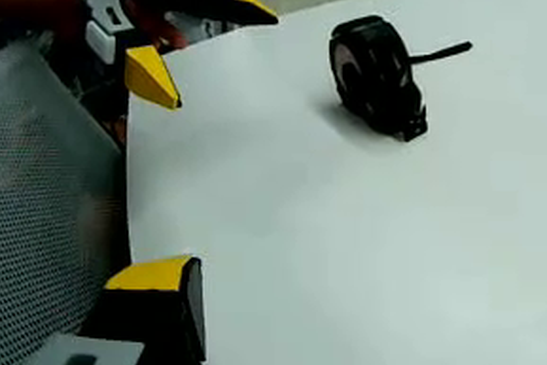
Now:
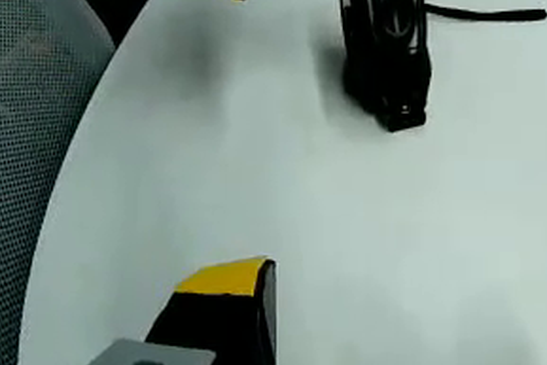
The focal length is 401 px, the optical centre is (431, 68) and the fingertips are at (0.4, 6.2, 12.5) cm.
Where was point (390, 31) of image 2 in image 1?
[394, 68]
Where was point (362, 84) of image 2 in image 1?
[375, 114]
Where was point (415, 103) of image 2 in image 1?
[417, 118]
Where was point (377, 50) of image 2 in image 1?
[384, 85]
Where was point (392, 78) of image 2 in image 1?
[397, 105]
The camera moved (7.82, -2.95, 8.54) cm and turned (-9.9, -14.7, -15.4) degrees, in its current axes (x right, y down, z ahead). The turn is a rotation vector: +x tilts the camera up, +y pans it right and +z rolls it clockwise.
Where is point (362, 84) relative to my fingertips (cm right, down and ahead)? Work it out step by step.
Match in image 1: (375, 114)
Lens distortion: small
With the camera's turn undone = (375, 114) rotated by (9.9, 14.7, 15.4) degrees = (477, 42)
Parallax in x = 477 - 362 = 115 px
Pixels from centre = 477 - 431 = 46 px
Depth = (focal length · move right - pixels from centre · move ahead) / parallax = (401 · 7.82 - 46 · 8.54) / 115 = (3135.82 - 392.84) / 115 = 2742.98 / 115 = 23.9 cm
Right of the camera = (x - centre x) · depth / focal length = (362 - 431) · 23.9 / 401 = -4.1 cm
Down from the camera = (y - centre y) · depth / focal length = (84 - 68) · 23.9 / 401 = 1.0 cm
Offset = (right, down, depth) - fingertips = (-4.1, 1.0, 23.9) - (0.4, 6.2, 12.5) = (-4.5, -5.2, 11.4) cm
Between the fingers? no
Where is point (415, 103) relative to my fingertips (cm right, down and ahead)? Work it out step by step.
Match in image 1: (417, 118)
Lens distortion: small
With the camera's turn undone = (417, 118) rotated by (9.9, 14.7, 15.4) degrees = (516, 58)
Parallax in x = 516 - 415 = 101 px
Pixels from centre = 516 - 431 = 85 px
Depth = (focal length · move right - pixels from centre · move ahead) / parallax = (401 · 7.82 - 85 · 8.54) / 101 = (3135.82 - 725.9) / 101 = 2409.92 / 101 = 23.9 cm
Right of the camera = (x - centre x) · depth / focal length = (415 - 431) · 23.9 / 401 = -1.0 cm
Down from the camera = (y - centre y) · depth / focal length = (103 - 68) · 23.9 / 401 = 2.1 cm
Offset = (right, down, depth) - fingertips = (-1.0, 2.1, 23.9) - (0.4, 6.2, 12.5) = (-1.4, -4.1, 11.4) cm
Between the fingers? no
